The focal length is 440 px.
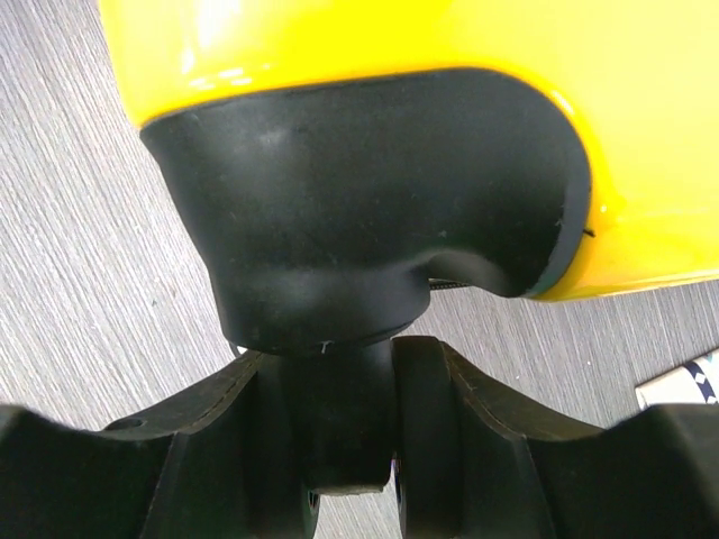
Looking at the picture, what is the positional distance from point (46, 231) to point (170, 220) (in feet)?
0.235

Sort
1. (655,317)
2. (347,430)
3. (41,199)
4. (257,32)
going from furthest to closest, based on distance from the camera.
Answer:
(655,317) > (41,199) > (347,430) > (257,32)

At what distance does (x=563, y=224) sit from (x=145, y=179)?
0.254 meters

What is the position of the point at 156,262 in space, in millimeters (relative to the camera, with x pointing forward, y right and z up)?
(273, -127, 4)

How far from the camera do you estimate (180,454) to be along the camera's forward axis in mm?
64

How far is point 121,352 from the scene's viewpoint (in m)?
0.280

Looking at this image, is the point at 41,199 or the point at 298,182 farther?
the point at 41,199

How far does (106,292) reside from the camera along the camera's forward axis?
0.272m

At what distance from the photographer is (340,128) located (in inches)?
2.72

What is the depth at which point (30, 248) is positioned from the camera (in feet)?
0.857

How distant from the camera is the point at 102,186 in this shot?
0.260 meters

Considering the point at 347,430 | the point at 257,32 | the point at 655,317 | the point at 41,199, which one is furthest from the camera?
the point at 655,317

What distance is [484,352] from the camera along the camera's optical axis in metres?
0.314

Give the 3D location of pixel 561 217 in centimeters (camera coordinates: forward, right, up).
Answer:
(7.5, 3.4, 0.9)

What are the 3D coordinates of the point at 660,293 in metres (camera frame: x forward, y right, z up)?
(0.322, 0.221, -0.018)

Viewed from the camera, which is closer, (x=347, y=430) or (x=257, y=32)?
(x=257, y=32)

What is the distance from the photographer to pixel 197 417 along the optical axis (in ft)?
0.262

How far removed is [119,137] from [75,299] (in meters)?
0.103

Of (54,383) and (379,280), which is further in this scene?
(54,383)

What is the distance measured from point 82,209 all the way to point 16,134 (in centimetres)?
5.3

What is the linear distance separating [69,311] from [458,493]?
0.271 metres

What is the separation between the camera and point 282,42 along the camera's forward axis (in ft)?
0.212

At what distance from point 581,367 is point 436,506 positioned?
27.8cm
